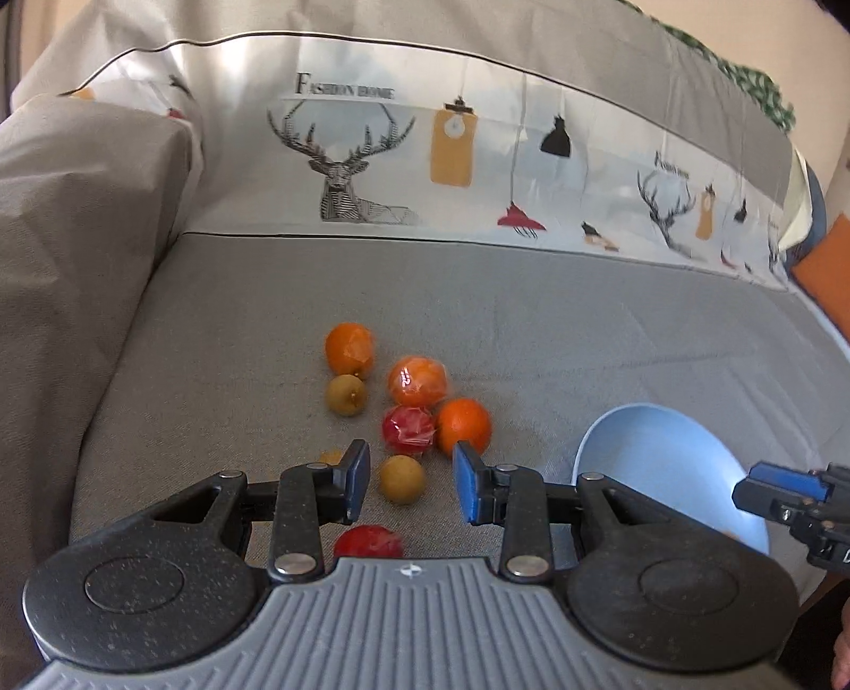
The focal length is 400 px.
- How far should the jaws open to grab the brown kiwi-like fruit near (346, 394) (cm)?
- 2.6 cm
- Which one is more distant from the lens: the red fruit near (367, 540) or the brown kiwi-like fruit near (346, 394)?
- the brown kiwi-like fruit
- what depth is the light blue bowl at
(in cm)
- 27.0 cm
